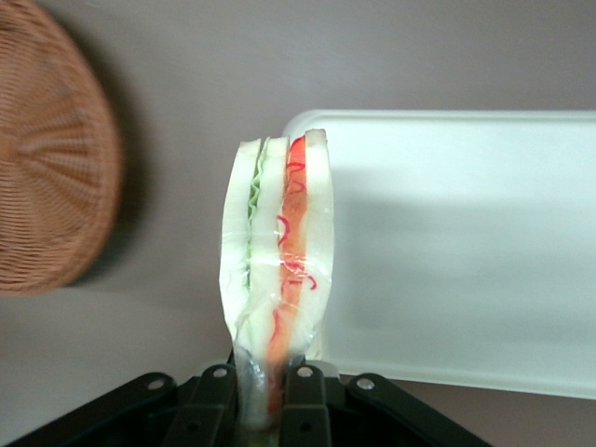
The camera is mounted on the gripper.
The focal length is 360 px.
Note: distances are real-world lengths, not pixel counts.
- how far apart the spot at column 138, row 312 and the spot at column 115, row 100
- ~0.231 meters
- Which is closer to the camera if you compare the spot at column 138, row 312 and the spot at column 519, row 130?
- the spot at column 519, row 130
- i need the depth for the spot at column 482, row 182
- ~0.321 meters
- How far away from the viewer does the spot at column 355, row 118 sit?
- ~0.323 meters
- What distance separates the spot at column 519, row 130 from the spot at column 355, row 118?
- ~0.139 meters
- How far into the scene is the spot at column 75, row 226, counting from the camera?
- ~0.374 meters
